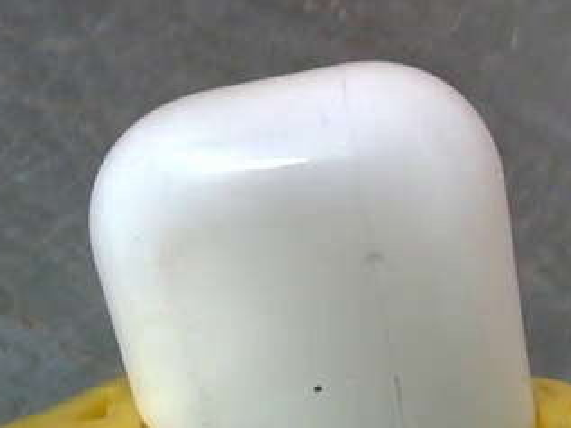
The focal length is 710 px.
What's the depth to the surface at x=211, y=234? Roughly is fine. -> 3 in.
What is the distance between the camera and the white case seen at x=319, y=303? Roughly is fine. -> 3 in.
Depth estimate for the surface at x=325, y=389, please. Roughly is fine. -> 3 in.
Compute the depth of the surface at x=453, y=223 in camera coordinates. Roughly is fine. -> 3 in.
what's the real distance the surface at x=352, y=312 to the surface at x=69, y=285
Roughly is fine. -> 12 in.
